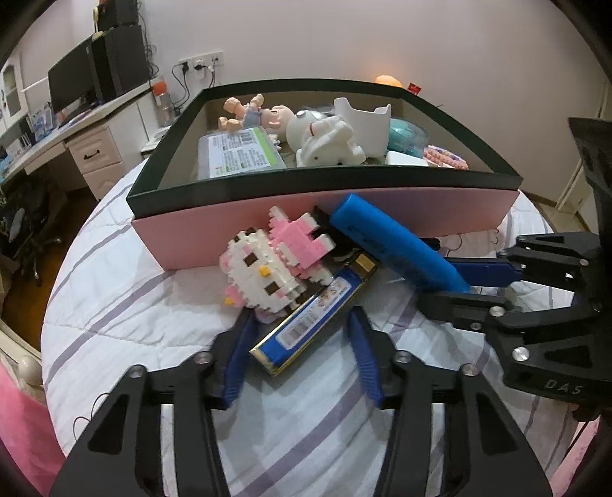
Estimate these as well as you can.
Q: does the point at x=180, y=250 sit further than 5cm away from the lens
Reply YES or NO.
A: YES
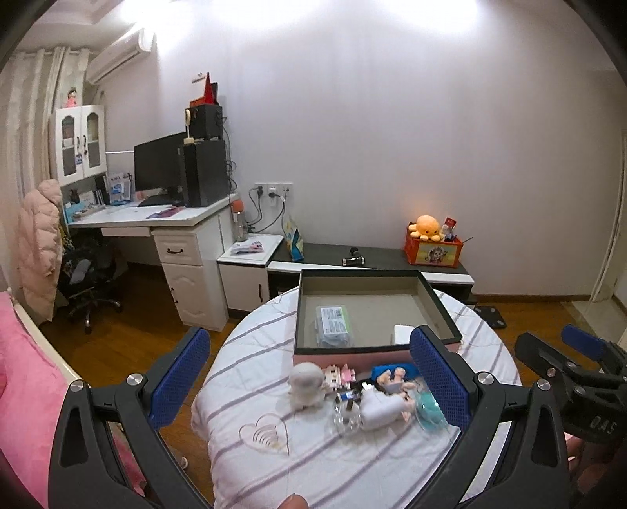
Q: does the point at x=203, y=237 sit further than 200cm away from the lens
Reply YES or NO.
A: NO
